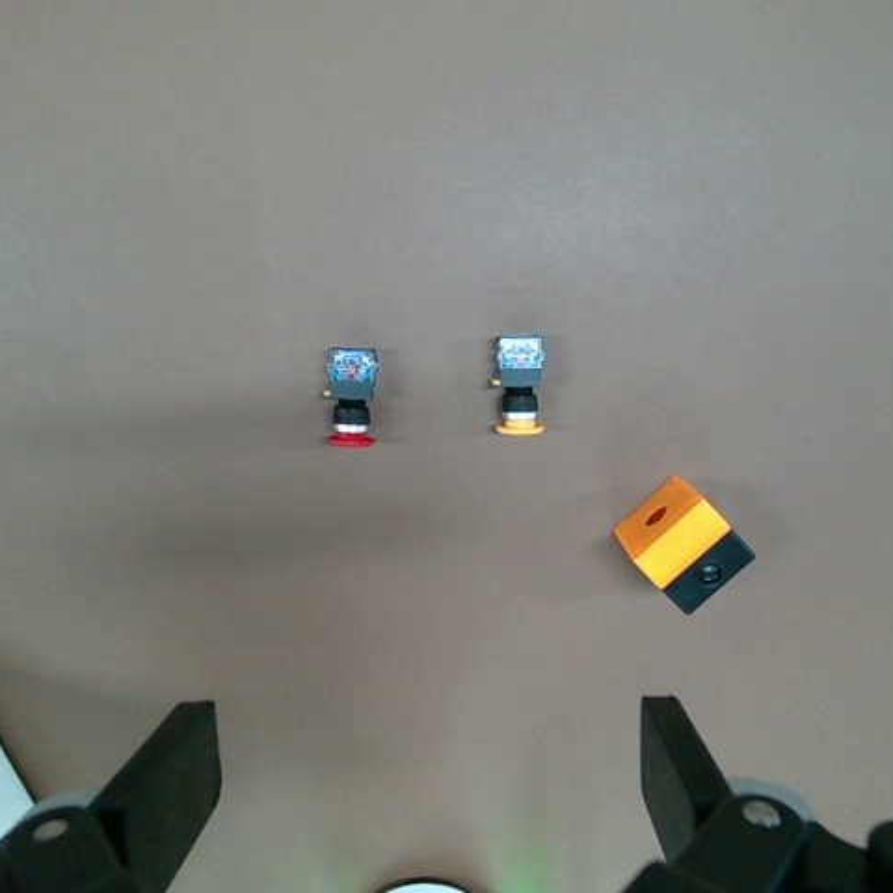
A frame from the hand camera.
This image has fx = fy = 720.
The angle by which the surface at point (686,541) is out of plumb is 86°.
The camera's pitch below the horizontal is 77°.
